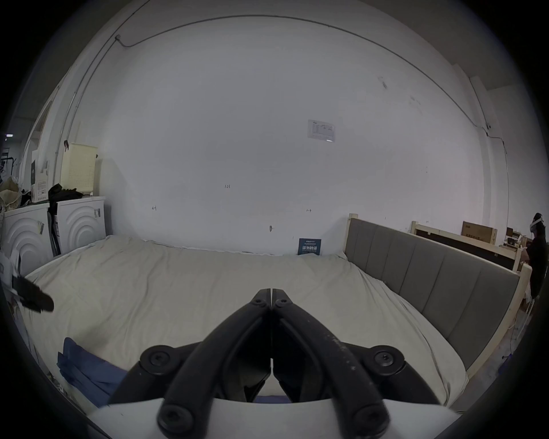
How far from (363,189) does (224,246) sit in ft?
3.950

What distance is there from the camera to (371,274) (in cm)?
76.6

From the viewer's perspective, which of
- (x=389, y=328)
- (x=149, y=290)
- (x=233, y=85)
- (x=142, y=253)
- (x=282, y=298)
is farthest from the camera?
(x=233, y=85)

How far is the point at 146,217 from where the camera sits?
111.5 cm

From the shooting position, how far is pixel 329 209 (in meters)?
1.203

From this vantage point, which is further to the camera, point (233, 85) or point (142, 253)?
point (233, 85)

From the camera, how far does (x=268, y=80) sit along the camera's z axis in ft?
3.336

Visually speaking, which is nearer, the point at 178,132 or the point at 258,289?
the point at 258,289

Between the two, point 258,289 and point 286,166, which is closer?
point 258,289

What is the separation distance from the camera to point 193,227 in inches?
45.38

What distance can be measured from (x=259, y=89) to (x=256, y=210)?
984 millimetres

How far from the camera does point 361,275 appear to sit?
765mm

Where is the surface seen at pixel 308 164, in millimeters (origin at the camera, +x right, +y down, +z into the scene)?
(254, -415, 1146)

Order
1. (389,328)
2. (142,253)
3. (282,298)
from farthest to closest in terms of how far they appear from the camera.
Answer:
(142,253)
(389,328)
(282,298)

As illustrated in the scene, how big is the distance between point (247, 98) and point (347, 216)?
1241 millimetres

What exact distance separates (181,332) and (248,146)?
1.149 metres

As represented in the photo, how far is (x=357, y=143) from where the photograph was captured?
1141 millimetres

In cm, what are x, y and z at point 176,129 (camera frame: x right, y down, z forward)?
(-79.6, -74.0, 103.2)

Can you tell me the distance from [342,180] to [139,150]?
1761 millimetres

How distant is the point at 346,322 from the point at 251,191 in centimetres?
98.3

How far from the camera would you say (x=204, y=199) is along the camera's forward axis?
113.3cm

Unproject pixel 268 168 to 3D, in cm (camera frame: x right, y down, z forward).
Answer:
(-4.8, -37.3, 113.3)

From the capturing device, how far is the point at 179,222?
114.1 centimetres
